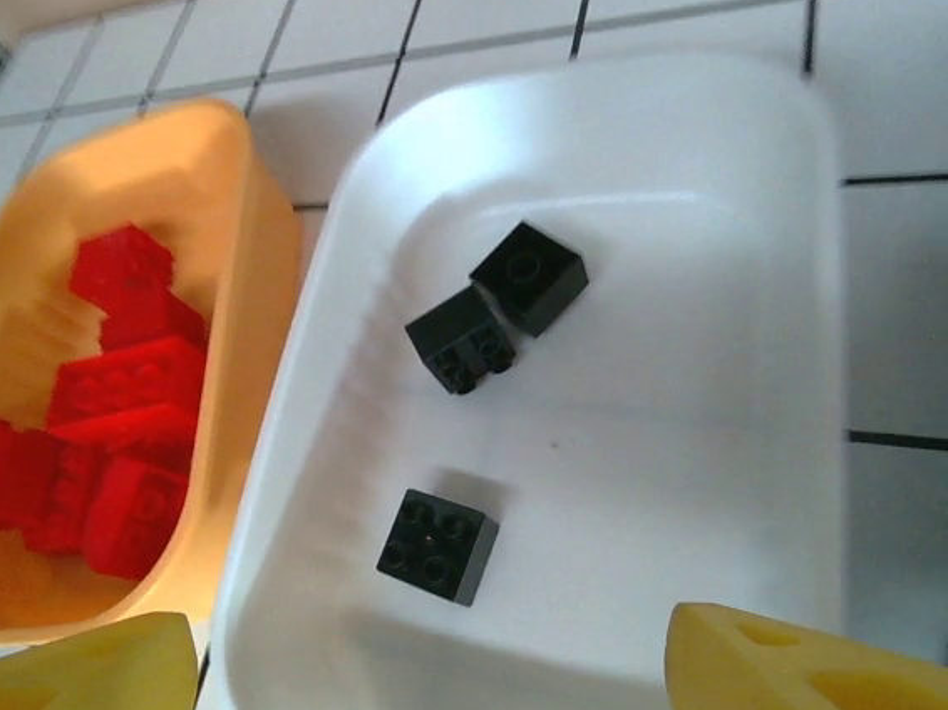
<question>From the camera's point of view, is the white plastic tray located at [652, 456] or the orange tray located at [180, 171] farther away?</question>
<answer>orange tray</answer>
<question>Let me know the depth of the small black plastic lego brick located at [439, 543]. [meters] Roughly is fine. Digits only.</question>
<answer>0.23</answer>
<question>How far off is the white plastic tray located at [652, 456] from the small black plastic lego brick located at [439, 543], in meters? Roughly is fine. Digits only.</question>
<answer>0.08</answer>
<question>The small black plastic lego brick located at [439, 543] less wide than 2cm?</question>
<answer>no</answer>
